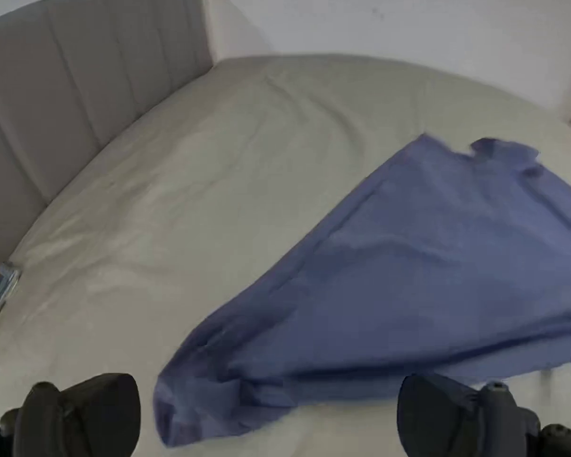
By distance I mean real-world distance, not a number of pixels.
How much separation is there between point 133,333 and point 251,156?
26.6cm

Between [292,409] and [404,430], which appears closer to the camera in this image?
[404,430]

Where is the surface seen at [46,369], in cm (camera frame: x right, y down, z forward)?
(-23.2, 13.1, 16.4)

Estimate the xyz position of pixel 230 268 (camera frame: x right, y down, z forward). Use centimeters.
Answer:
(-5.0, 3.6, 24.0)

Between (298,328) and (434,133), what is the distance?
1.339ft

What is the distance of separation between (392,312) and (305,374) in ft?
0.283

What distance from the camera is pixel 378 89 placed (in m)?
0.548

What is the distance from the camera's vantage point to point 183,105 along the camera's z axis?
55.2 cm

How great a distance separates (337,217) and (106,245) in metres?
0.263

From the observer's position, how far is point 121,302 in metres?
0.218

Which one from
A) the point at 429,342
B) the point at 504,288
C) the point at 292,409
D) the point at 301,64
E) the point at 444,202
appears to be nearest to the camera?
the point at 292,409

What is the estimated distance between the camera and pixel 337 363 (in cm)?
17.5

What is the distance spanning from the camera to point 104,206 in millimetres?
320

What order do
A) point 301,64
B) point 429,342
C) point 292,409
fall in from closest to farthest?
point 292,409 < point 429,342 < point 301,64

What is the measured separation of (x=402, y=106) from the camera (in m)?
0.479

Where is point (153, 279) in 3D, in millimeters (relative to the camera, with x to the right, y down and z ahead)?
(-128, 47, 236)

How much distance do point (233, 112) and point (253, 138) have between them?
12.7 cm

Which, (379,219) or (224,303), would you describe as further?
(379,219)

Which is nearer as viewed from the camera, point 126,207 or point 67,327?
point 67,327

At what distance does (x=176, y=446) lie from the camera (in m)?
0.135

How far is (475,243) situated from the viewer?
0.799ft

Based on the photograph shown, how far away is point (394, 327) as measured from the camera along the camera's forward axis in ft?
0.630

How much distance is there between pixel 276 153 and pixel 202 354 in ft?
0.901
